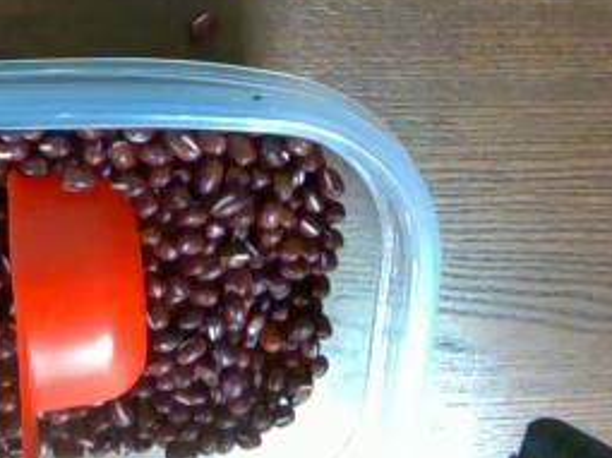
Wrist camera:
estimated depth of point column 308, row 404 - 8.5in.
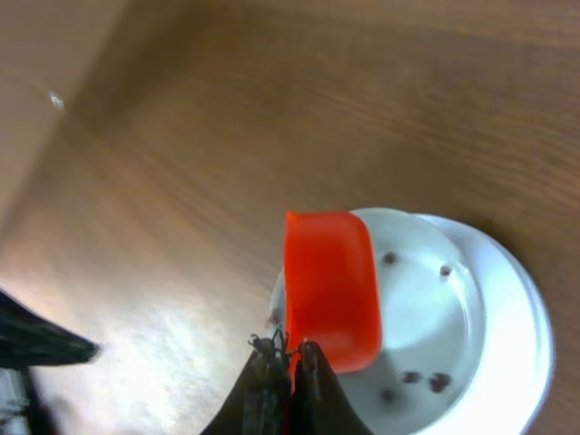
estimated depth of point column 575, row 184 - 9.6in.
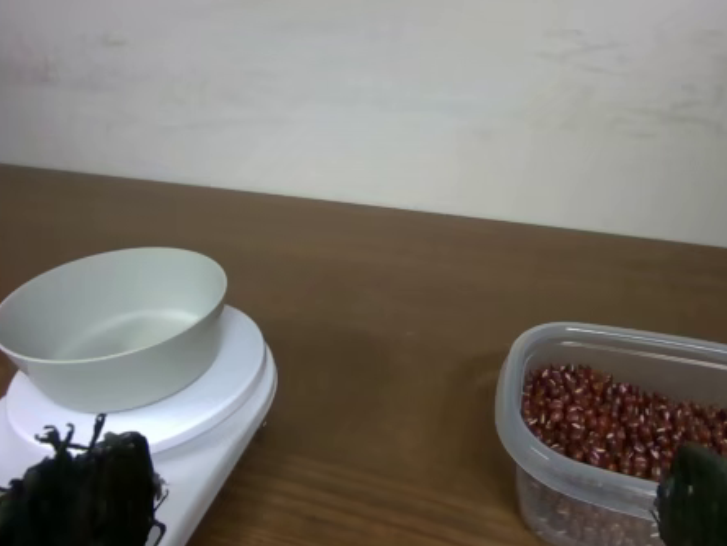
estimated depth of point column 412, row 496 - 11.4in.
